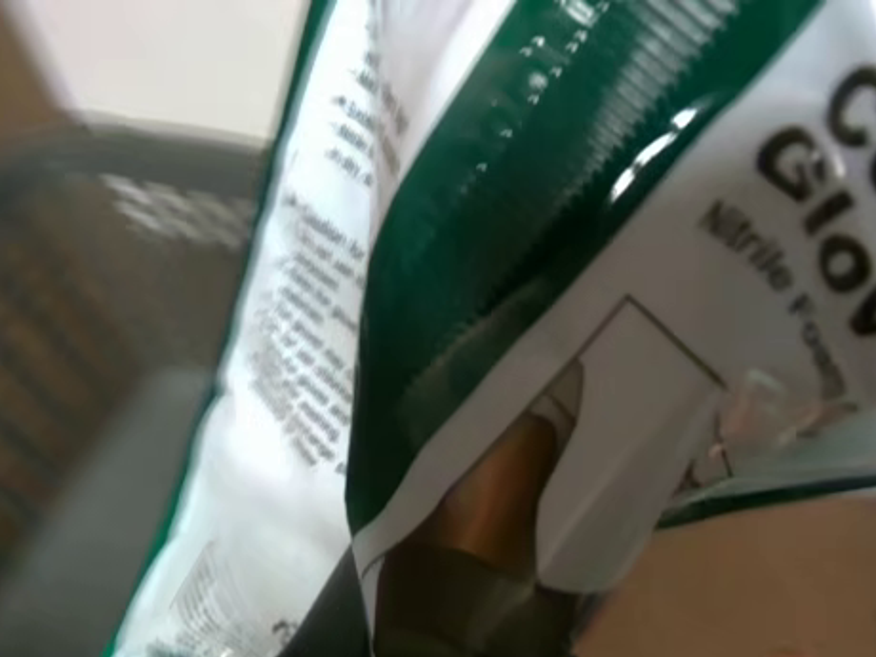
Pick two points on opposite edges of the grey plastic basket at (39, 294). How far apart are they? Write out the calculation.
Real size ≈ 37.3 cm
Opposite edges: (40, 138), (40, 637)
Size in the image = 637 − 138 = 499 px
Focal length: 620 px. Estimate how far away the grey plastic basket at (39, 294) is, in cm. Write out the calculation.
Depth = focal length × real size ÷ size in the image = 620 × 37.3 ÷ 499 = 46.3 cm
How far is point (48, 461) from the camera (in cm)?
50.9
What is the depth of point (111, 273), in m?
0.51
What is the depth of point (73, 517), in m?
0.52
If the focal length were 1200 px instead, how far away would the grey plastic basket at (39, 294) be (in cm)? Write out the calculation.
Depth = focal length × real size ÷ size in the image = 1200 × 37.3 ÷ 499 = 89.7 cm
